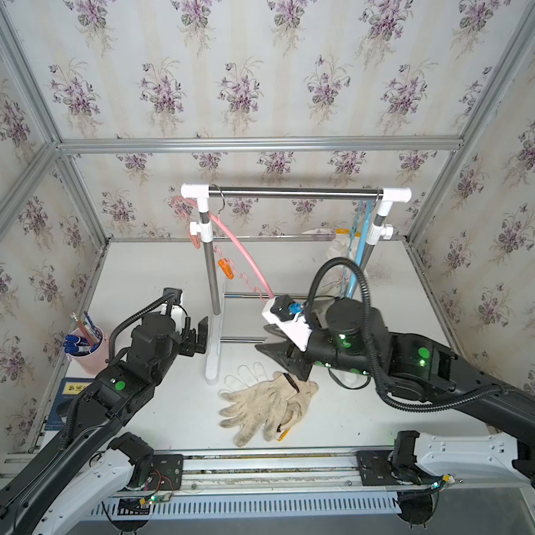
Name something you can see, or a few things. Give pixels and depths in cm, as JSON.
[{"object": "aluminium base rail", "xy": [297, 472], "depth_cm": 76.3}, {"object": "small circuit board", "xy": [125, 506], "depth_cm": 71.7}]
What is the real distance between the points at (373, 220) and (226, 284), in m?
0.54
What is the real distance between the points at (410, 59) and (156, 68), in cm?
65.3
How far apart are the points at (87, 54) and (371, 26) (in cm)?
69.4
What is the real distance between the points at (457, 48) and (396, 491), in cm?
106.8
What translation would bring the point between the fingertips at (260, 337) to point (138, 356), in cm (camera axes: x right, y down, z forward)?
-20.2, 2.0, -6.1
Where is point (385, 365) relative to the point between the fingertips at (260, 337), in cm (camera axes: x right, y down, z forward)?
16.9, 0.9, -14.7
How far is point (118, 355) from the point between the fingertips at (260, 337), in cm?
25.0
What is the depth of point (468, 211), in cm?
100.2
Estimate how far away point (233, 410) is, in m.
0.83
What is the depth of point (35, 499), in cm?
41.2
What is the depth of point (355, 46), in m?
0.81
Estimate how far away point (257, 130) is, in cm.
96.6
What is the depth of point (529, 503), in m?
0.72
